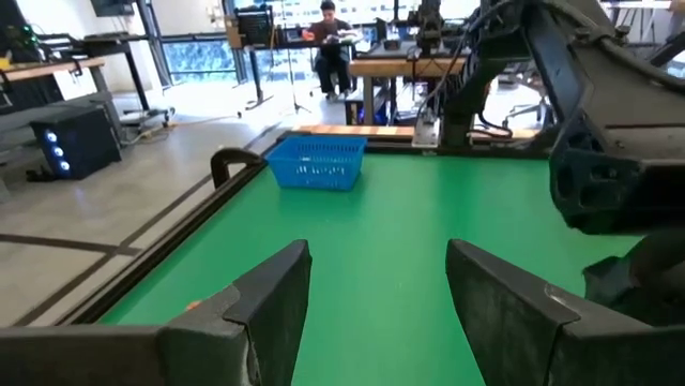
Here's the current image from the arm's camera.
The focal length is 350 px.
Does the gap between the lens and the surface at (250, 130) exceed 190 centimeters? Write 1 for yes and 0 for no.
1
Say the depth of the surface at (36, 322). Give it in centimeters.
141.5 centimeters
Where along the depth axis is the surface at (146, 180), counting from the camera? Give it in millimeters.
2606 millimeters
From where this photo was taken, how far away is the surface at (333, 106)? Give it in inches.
147.9 inches
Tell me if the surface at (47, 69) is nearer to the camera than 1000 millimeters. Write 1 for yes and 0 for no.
0
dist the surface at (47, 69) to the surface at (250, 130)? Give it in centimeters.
161.4 centimeters
